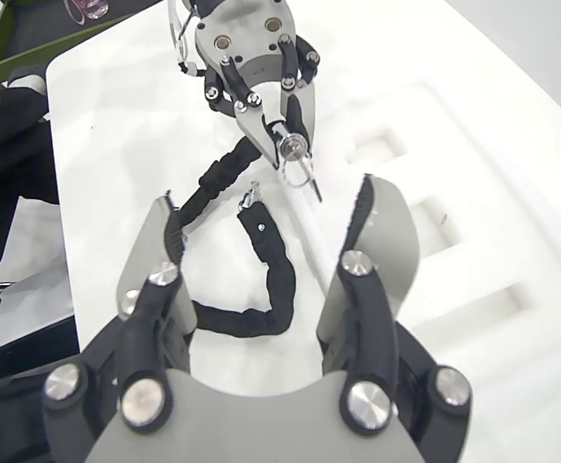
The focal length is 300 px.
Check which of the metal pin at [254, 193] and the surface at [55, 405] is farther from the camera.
the metal pin at [254, 193]
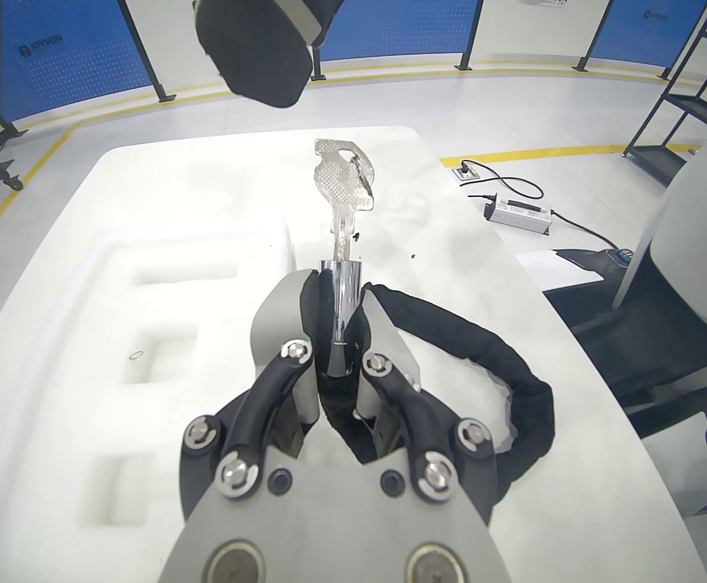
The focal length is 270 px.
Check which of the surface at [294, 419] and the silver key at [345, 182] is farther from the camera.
the silver key at [345, 182]
